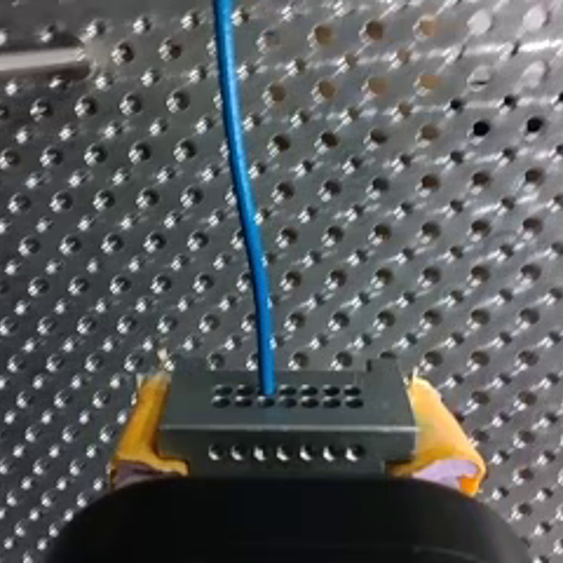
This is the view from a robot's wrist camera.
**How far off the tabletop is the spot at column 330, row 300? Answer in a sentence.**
Its height is 0.000 m.

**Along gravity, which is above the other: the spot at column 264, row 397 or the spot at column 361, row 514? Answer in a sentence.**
The spot at column 361, row 514 is higher.

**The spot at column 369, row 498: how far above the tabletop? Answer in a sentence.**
Its height is 0.224 m.

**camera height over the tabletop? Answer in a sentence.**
It's 0.291 m up.

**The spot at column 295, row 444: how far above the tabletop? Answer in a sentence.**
Its height is 0.198 m.

